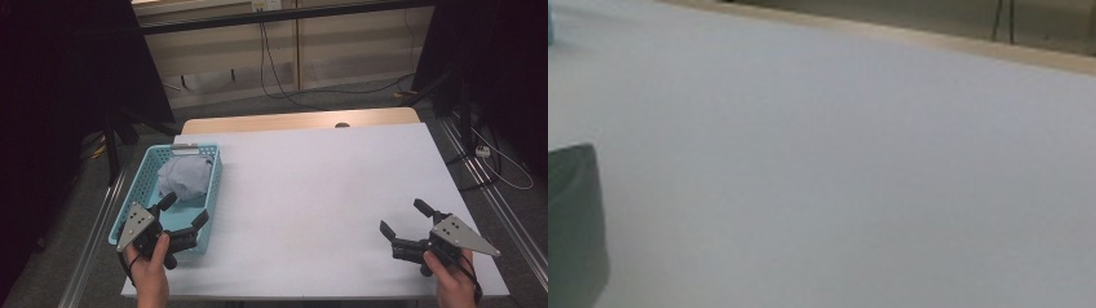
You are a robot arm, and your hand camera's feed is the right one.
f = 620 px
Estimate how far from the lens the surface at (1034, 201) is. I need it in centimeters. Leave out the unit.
28.4

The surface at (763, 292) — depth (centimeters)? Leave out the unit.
23.8

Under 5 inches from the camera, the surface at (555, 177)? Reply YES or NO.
YES

